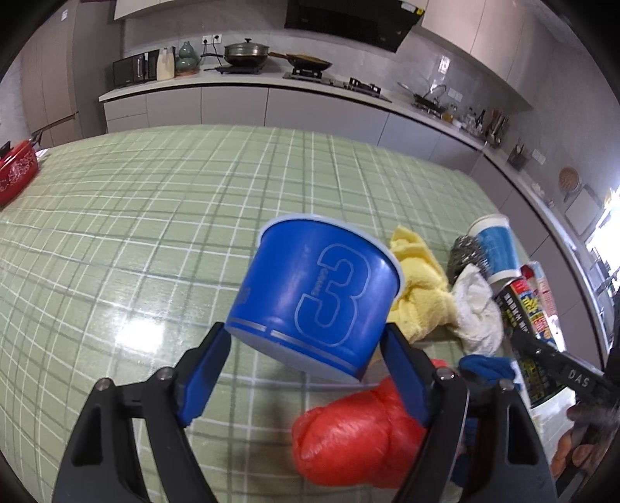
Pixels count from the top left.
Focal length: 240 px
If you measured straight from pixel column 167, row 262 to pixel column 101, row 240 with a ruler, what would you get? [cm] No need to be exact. A string stretched from pixel column 167, row 262 to pixel column 101, row 240 would measure 9 centimetres.
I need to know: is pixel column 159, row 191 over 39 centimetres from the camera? No
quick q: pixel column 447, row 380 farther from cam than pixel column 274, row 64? No
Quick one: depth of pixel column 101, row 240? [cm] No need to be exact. As far as I can tell, pixel column 101, row 240 is 17 centimetres from the camera.
